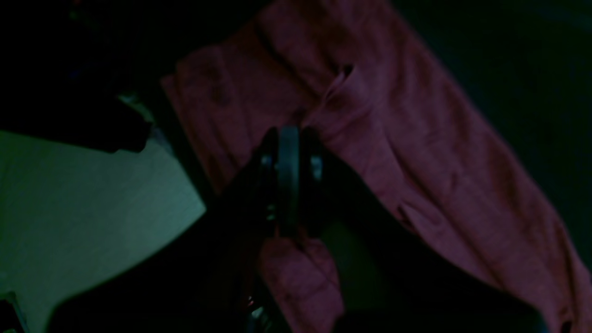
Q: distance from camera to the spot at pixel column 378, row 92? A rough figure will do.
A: Close to 20 centimeters.
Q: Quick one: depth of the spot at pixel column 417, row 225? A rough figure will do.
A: The depth is 19 centimeters.
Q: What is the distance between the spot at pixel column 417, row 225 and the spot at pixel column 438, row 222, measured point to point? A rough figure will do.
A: My estimate is 2 centimeters.
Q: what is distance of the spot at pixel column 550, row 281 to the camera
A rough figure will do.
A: 18 centimeters, roughly.
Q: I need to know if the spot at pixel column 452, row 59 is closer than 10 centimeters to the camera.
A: nope
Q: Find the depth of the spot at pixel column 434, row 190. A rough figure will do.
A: About 20 centimeters.
